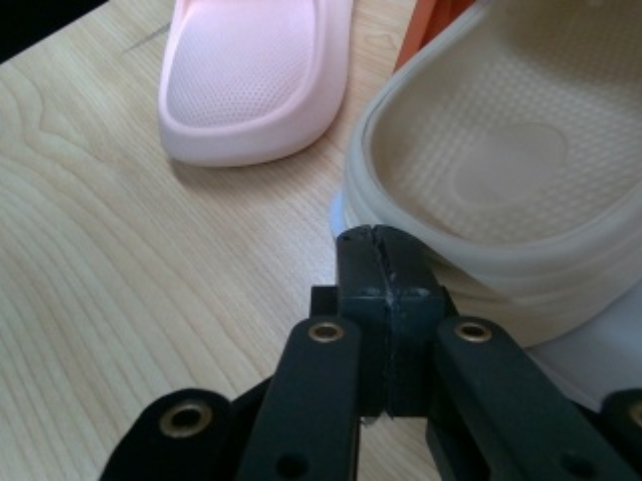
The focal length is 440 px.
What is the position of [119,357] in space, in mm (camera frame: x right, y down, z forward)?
(-75, 44, 166)

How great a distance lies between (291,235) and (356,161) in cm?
7.2

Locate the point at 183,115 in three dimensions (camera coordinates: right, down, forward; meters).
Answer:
(-0.059, -0.054, 0.190)

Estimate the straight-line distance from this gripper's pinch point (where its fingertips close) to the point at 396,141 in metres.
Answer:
0.037

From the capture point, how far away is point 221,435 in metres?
0.054

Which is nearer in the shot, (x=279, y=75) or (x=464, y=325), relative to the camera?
(x=464, y=325)

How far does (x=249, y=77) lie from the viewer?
0.191m

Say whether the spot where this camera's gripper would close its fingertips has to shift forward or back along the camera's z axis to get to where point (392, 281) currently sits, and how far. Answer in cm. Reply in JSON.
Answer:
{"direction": "back", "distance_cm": 3.3}

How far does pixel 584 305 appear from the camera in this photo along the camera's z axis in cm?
11.2

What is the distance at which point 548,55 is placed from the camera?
0.463 ft

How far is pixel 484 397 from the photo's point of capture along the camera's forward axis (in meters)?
0.057

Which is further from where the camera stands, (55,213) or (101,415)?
(55,213)

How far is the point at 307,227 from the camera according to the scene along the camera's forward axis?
0.179 m

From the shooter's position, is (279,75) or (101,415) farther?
(279,75)

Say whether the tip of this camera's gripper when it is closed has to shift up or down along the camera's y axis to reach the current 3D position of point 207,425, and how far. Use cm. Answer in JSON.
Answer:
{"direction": "down", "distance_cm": 1.7}

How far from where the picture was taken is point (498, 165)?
12.6cm

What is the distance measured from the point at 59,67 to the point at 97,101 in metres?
0.057

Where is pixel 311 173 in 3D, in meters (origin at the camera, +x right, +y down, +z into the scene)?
(-0.004, -0.030, 0.193)

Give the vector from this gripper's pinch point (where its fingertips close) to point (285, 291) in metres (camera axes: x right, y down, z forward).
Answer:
(-0.026, 0.013, 0.054)

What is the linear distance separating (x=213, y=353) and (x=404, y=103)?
0.107 meters

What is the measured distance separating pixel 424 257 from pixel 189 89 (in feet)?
0.502

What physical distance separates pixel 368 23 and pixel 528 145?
15.2 cm

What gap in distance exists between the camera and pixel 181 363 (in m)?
0.159

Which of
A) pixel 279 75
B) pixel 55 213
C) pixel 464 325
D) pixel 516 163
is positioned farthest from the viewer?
pixel 55 213

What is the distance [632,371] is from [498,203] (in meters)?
0.062

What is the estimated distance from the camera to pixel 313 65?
0.622 ft

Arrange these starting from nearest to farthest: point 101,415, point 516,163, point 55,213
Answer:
point 516,163
point 101,415
point 55,213
